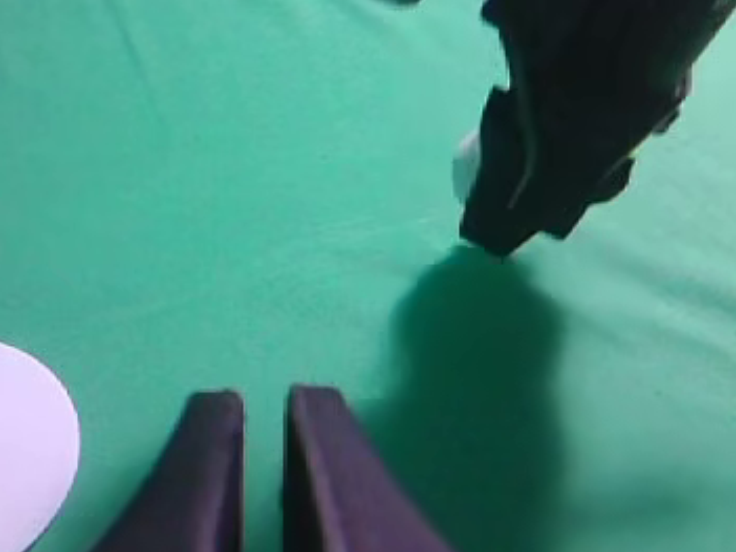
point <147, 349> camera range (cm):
43
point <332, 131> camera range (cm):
52
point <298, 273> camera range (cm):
45
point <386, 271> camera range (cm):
45
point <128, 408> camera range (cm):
41
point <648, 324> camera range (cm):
43
